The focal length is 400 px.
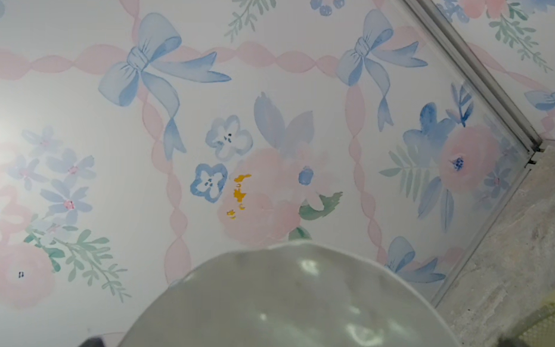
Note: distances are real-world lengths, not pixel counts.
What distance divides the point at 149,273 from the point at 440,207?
1.816ft

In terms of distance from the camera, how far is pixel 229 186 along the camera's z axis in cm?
67.3

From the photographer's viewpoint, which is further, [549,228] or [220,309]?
[549,228]

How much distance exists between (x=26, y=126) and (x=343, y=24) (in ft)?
1.66

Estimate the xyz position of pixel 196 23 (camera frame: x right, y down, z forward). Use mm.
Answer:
(-124, -218, 614)

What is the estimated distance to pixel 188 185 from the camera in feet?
2.14

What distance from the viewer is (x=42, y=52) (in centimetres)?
56.5

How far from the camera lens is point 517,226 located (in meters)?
0.70

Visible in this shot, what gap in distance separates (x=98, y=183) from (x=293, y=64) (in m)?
0.35

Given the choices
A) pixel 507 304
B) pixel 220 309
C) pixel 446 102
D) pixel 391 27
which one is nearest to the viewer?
pixel 220 309

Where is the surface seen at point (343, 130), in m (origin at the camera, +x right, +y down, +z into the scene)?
(0.120, -0.076, 0.717)

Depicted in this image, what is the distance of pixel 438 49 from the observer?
743 mm

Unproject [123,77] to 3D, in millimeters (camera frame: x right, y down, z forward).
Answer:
(-223, -134, 597)

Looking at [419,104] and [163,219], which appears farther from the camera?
[419,104]

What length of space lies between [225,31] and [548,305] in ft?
1.76

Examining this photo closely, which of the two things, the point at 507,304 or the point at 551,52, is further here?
the point at 507,304

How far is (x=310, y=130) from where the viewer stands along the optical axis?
701 millimetres

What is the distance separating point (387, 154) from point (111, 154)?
1.556 feet

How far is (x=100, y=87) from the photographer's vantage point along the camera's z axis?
59.2cm

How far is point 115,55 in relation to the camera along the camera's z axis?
0.59m

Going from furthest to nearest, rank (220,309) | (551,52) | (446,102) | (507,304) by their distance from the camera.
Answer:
(446,102)
(507,304)
(551,52)
(220,309)

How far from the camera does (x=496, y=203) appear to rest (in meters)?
0.83

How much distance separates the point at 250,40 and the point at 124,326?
46.5 centimetres
